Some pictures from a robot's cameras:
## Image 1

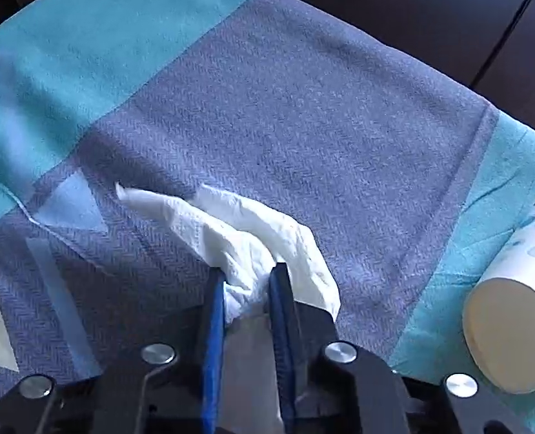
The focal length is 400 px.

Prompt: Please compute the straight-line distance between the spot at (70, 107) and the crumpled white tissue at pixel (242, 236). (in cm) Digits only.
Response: 11.9

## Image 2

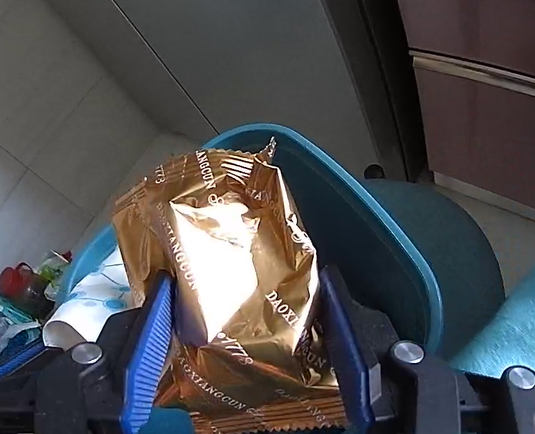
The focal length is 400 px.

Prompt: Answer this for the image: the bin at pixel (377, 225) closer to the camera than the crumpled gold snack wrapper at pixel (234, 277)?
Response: Nope

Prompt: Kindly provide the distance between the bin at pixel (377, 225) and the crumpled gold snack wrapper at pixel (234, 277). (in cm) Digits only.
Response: 8.9

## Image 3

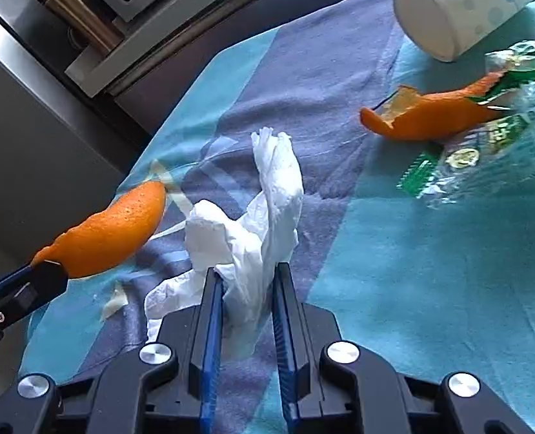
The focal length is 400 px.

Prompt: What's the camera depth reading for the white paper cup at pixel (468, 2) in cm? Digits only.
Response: 17.0

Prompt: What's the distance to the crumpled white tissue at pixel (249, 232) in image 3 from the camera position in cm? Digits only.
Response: 12.3

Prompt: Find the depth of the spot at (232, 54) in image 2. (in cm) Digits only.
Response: 66.2

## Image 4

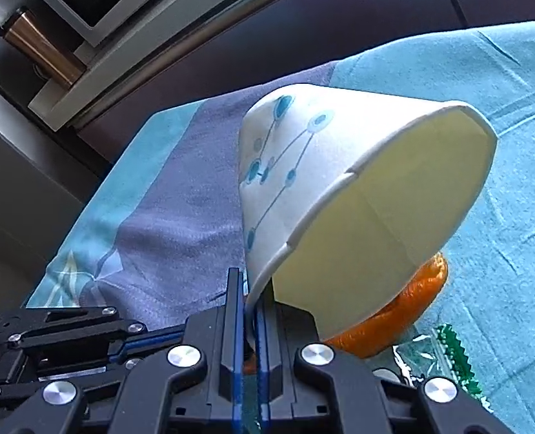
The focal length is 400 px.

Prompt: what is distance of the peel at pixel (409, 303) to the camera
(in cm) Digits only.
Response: 12.4

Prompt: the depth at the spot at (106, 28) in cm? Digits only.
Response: 72.3

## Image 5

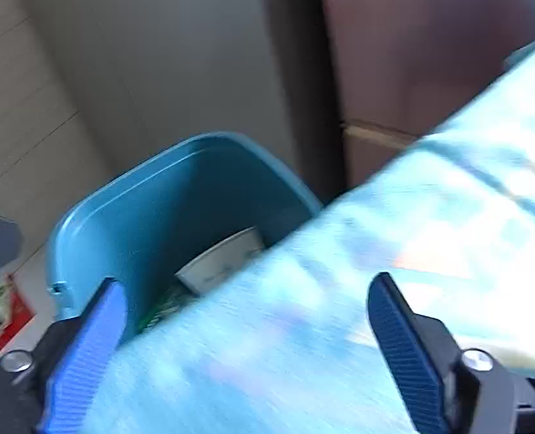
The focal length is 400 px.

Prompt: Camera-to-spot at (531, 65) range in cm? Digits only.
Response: 24.5

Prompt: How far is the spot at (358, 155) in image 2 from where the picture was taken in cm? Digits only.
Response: 73.0

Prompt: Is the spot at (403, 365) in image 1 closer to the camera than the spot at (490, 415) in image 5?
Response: Nope

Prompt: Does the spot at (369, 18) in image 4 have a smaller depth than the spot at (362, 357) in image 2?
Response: Nope

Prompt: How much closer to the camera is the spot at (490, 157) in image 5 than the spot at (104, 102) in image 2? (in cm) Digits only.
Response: 100.9

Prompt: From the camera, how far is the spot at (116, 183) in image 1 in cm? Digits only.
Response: 16.7

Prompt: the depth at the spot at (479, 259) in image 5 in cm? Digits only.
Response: 16.3

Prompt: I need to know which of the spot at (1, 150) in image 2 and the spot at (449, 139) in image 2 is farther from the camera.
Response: spot at (1, 150) in image 2

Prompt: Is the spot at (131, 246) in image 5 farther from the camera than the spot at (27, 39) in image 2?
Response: Nope

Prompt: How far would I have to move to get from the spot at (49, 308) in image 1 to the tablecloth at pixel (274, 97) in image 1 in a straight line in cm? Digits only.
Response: 14.6

